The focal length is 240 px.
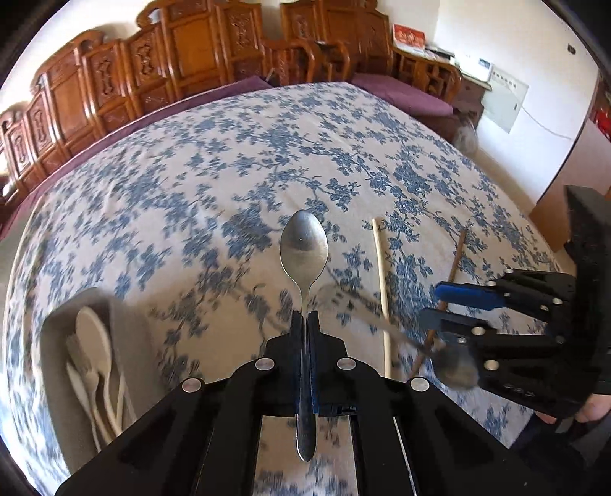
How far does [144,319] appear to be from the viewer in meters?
0.178

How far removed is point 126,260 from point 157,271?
0.056 metres

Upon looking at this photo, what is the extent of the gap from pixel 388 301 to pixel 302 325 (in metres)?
0.112

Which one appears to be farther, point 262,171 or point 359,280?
point 262,171

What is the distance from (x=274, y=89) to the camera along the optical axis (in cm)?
49.3

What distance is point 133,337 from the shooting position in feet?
0.460

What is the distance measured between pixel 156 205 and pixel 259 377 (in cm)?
27.7

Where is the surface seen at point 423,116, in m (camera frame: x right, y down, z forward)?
(0.509, -0.614, 0.780)

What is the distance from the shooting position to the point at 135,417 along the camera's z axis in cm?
9.0

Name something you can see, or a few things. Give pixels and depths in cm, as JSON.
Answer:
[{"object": "grey tray", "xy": [129, 343], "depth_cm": 13.1}, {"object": "metal spoon", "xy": [303, 244], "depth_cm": 14.3}]

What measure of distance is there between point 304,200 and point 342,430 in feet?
0.748

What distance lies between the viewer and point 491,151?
117.6cm

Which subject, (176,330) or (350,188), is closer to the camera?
(176,330)

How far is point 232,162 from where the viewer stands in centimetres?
30.0

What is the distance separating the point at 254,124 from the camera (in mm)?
367

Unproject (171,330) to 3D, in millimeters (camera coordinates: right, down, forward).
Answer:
(-118, 62, 175)

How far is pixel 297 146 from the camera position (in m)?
0.320

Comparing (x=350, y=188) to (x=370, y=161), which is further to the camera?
(x=370, y=161)
